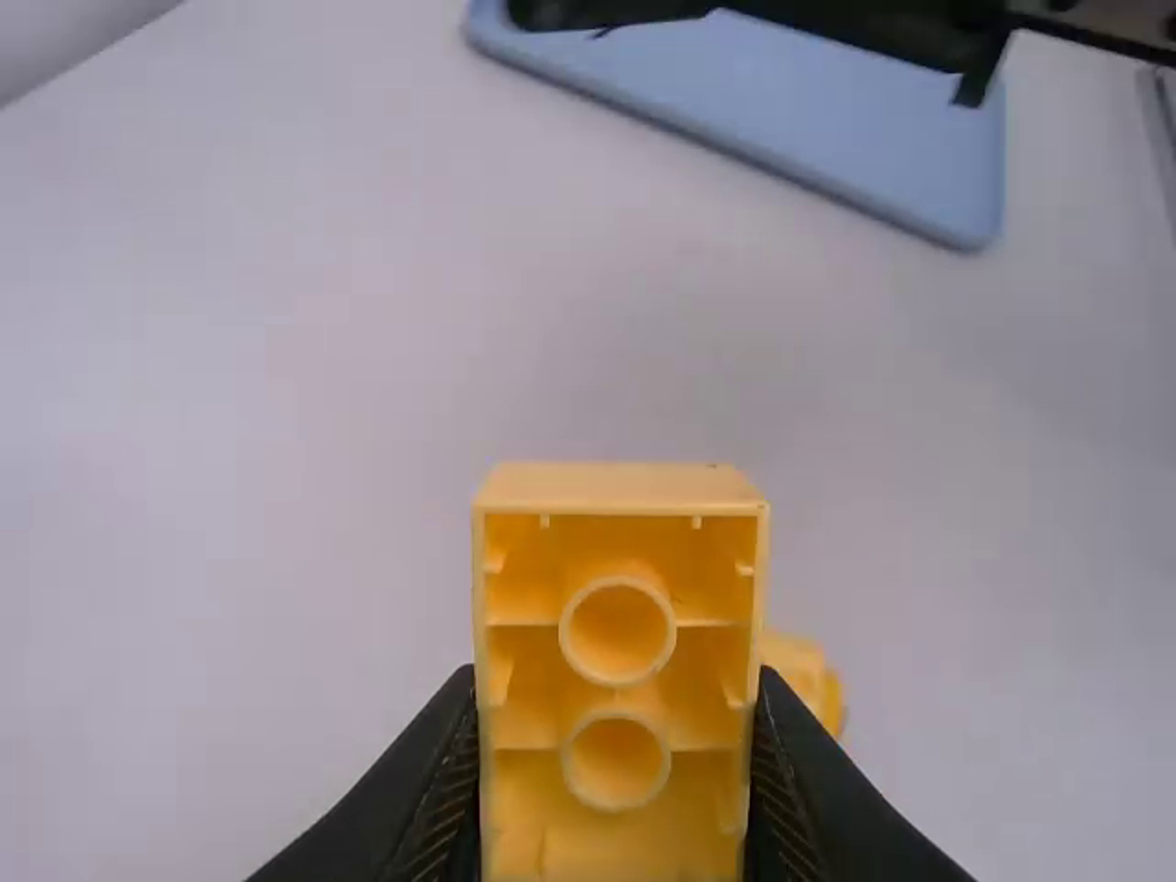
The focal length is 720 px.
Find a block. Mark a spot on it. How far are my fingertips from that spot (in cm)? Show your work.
Where the fingertips would meet: at (607, 708), depth ≈ 9.5 cm
Block: at (621, 570), depth ≈ 7.8 cm
Forward = object depth - fingertip depth = 7.8 - 9.5 = -1.7 cm
Right of the fingertips ≈ 0.2 cm
Down from the fingertips ≈ -2.1 cm
Straight-line distance = sqrt(forward^2 + right^2 + down^2) = sqrt((-1.7)^2 + 0.2^2 + (-2.1)^2) = 2.7 cm
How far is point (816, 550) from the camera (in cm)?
31.1
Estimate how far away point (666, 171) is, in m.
0.44
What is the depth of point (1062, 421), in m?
0.39
